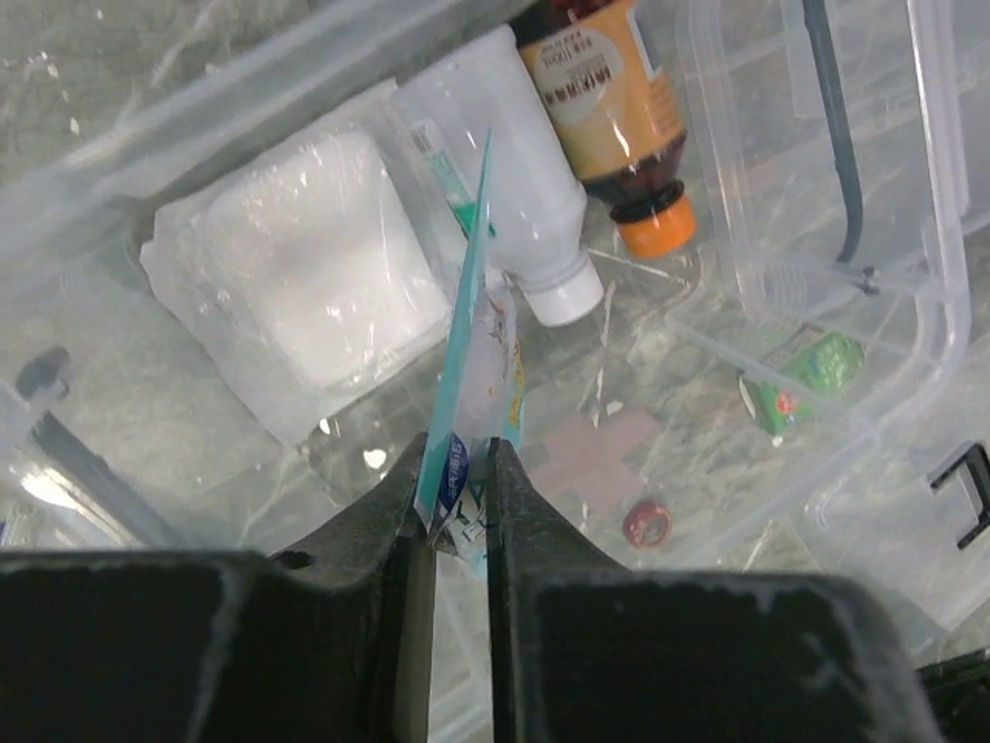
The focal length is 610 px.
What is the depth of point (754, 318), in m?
0.304
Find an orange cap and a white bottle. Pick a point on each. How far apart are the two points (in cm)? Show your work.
Orange cap: pixel (655, 236), depth ≈ 23.0 cm
White bottle: pixel (475, 92), depth ≈ 18.6 cm
Difference across the image ≈ 7.5 cm
Depth difference = 23.0 - 18.6 = 4.4 cm
Total distance = sqrt(difference across the image^2 + depth difference^2) = sqrt(7.5^2 + 4.4^2) = 8.7 cm
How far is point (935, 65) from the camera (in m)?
0.140
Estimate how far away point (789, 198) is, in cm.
28.7
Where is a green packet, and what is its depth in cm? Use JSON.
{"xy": [823, 359], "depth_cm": 30.6}
